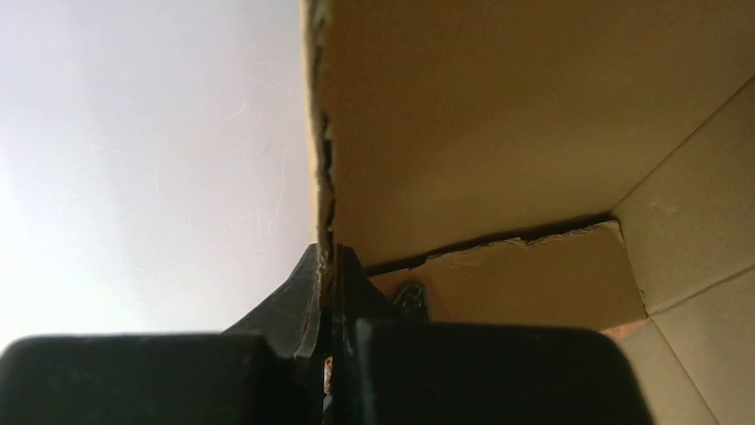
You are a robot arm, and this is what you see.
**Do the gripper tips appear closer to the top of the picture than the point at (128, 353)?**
yes

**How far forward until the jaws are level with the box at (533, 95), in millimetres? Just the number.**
55

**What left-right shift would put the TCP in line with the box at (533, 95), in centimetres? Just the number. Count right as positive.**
8.3

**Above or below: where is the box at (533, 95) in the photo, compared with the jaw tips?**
above

